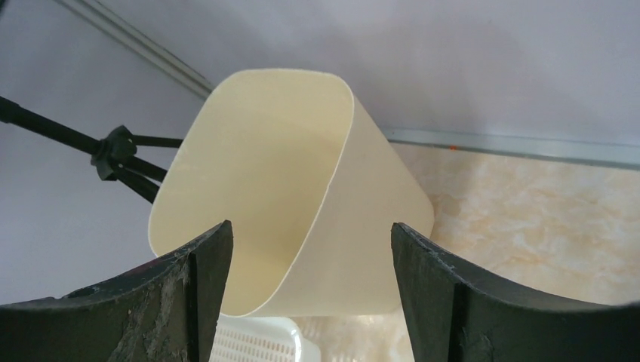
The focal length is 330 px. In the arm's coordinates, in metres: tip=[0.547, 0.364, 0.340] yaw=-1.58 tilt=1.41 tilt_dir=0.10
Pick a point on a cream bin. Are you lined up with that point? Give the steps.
Cream bin: at (287, 196)
Going straight down, the gripper lands at: (461, 310)
Offset right in the picture ≈ -0.169 m
Offset up in the picture ≈ 0.143 m
Picture right, in the arm's axes = (cos(yaw), sin(yaw)) = (cos(-1.58), sin(-1.58)) = (-0.009, -1.000)
Picture up, in the arm's axes = (-sin(yaw), cos(yaw)) = (1.000, -0.009)
Move = offset right * picture right + offset up * picture up = -0.169 * (-0.009, -1.000) + 0.143 * (1.000, -0.009) = (0.145, 0.168) m
New position = tip + move = (0.547, 0.364) + (0.145, 0.168) = (0.692, 0.532) m
Distance to move = sqrt(0.145^2 + 0.168^2) = 0.222 m
Lined up (within 0.02 m)? 0.222 >= 0.02, so no
